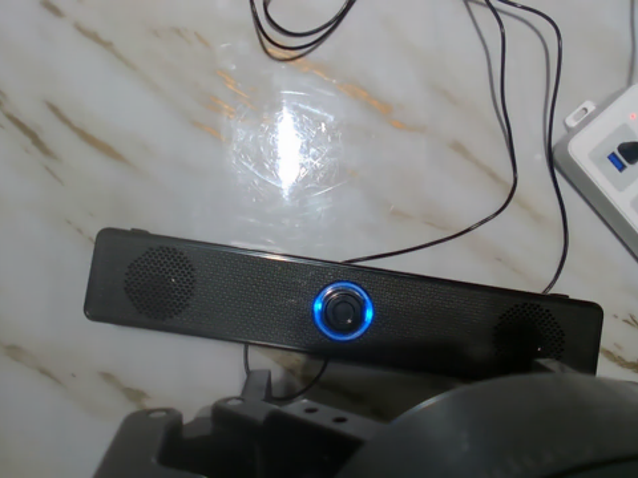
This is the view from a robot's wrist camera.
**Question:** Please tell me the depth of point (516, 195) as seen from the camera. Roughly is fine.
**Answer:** It's 0.43 m away.

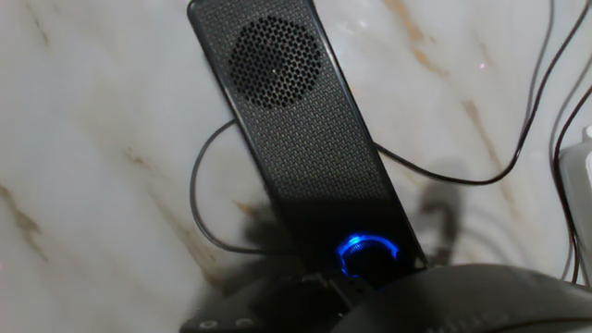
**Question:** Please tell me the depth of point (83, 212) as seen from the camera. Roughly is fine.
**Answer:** It's 0.26 m away.

